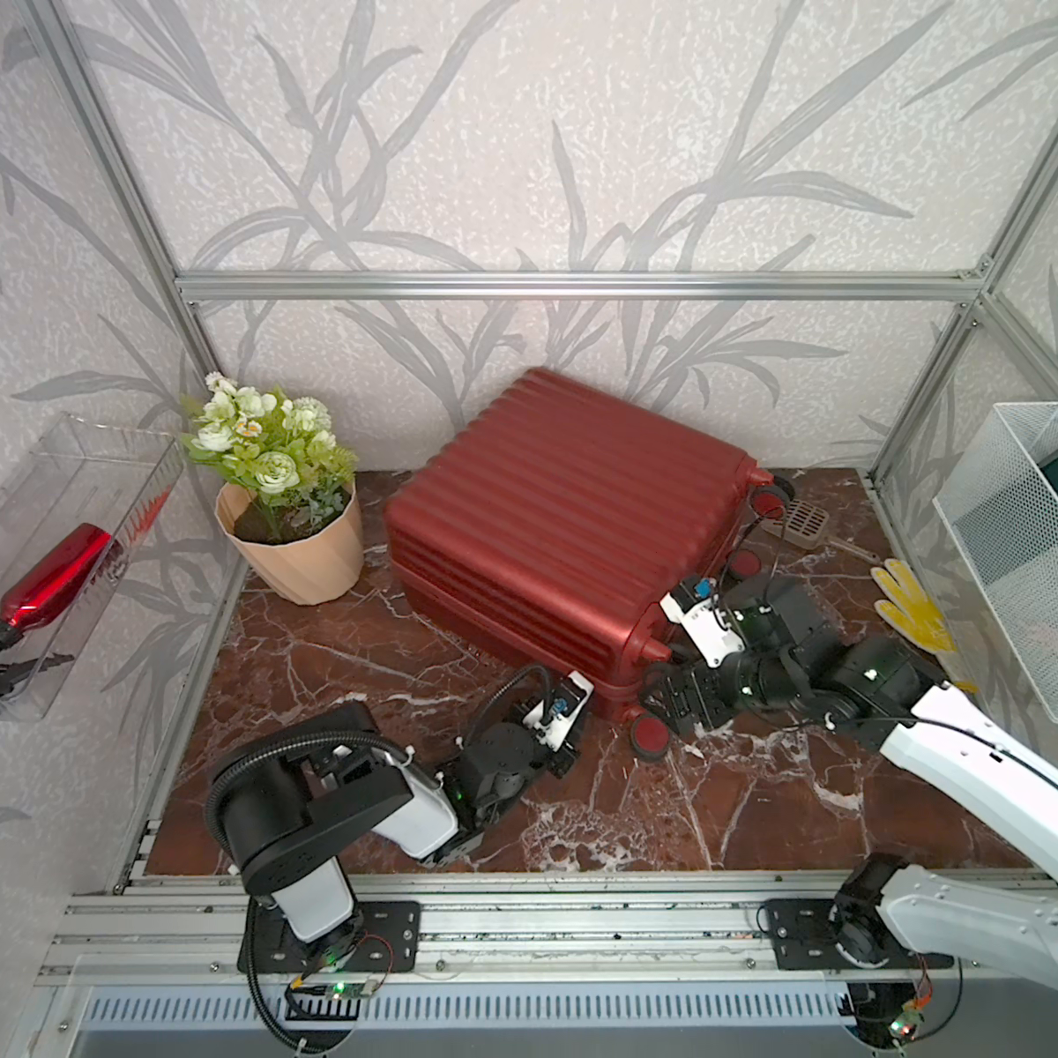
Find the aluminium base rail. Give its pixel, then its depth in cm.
(474, 932), 76.1 cm
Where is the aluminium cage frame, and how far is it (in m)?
(445, 922), 0.770 m
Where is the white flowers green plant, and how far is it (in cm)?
(299, 473), 87.2 cm
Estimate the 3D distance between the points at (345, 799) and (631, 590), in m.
0.41
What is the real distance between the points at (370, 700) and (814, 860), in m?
0.63
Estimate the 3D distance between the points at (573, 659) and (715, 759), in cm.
26.7
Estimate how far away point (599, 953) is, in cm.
74.3
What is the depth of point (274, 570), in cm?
94.5
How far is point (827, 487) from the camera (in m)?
1.22
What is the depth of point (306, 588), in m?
0.99
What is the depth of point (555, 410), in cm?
99.4
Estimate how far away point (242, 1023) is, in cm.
70.5
